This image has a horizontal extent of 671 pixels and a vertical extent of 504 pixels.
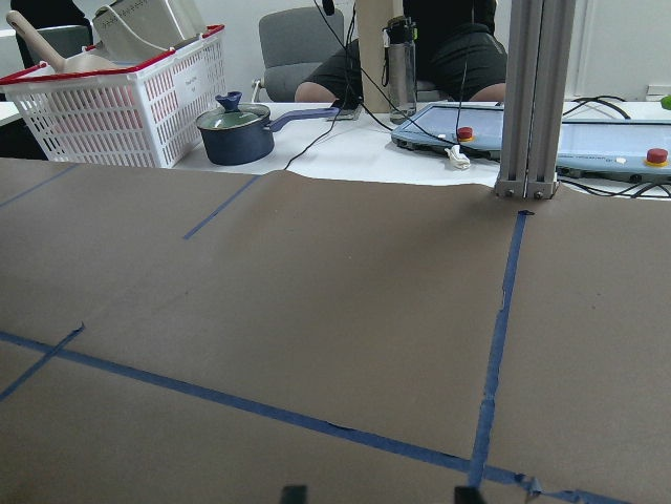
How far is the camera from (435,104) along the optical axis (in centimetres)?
116.4

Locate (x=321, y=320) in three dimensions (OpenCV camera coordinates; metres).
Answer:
(-0.015, 0.067, 0.462)

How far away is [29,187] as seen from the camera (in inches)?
33.79

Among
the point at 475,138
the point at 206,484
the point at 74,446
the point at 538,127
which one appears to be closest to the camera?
the point at 206,484

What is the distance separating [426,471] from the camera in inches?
12.70

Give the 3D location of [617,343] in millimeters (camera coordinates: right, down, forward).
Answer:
(228, 76, 394)

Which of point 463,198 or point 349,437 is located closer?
point 349,437

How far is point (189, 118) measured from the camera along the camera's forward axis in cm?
116.5

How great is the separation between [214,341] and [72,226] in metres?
0.382

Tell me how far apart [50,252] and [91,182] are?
0.233 meters

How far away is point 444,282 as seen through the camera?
0.487 m

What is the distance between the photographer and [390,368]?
40.2 centimetres

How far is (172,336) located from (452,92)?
1233 mm

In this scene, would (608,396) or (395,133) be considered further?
(395,133)

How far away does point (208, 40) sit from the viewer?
123.3cm

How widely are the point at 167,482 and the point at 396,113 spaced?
1.022m

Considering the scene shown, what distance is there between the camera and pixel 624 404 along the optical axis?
13.62 inches

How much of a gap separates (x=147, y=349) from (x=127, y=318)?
6.2 centimetres

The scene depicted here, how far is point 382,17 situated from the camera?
1130 mm

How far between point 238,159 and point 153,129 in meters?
0.185

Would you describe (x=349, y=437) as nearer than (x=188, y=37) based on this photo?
Yes

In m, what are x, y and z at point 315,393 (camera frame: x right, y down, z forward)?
(-0.017, 0.115, 0.390)

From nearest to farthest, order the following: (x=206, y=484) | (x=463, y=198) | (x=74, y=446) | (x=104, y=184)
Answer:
(x=206, y=484), (x=74, y=446), (x=463, y=198), (x=104, y=184)
